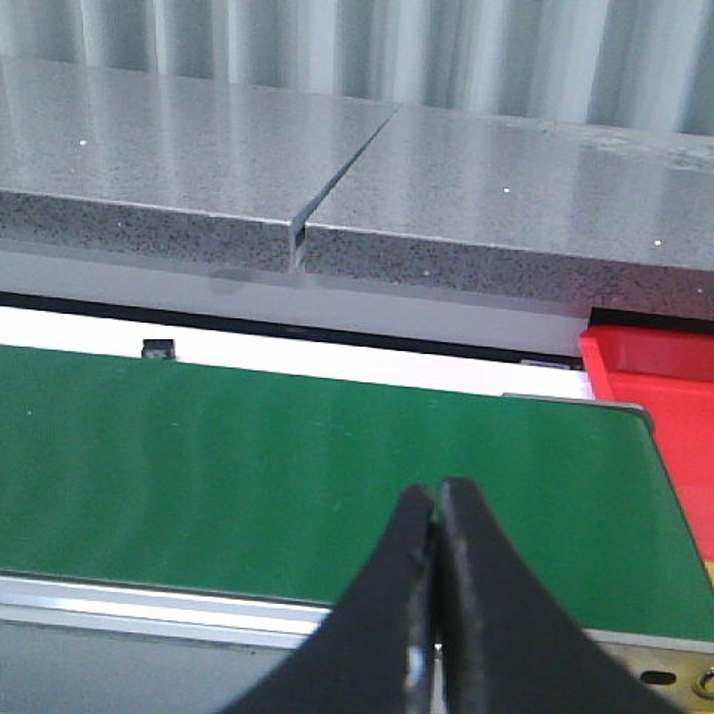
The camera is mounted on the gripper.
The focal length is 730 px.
Splitting the image down the middle and listing items per half, on which half's list, right or left, does the green conveyor belt at (119,469) appear?
Left.
Taking the gripper as zero, is the green conveyor belt at (119,469)'s sideways error toward the camera's right or left?
Left.
